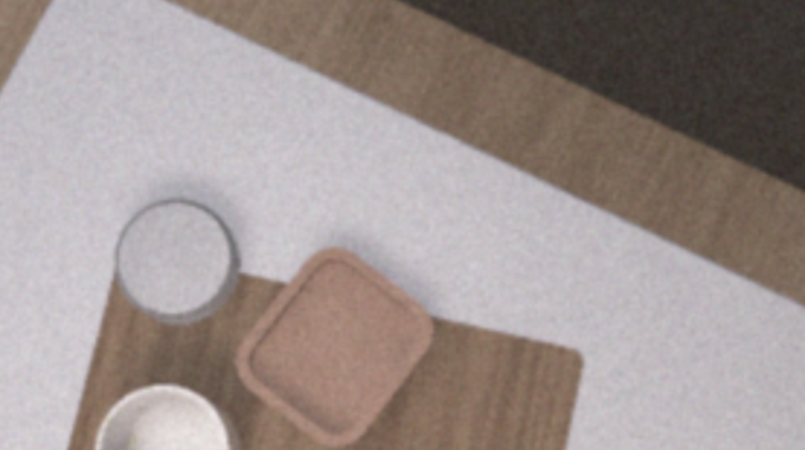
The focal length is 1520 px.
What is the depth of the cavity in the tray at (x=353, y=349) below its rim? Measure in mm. 18 mm
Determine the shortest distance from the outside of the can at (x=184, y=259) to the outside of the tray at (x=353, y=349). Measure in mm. 30 mm
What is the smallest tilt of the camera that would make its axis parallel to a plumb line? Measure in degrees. 10 degrees
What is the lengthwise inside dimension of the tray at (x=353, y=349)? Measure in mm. 101 mm
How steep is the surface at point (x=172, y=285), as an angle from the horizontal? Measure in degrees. 0 degrees
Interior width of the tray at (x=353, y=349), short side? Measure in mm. 88 mm
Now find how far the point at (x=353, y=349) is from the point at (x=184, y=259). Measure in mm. 133 mm
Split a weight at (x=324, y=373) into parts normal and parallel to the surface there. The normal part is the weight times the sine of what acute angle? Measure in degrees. 90 degrees
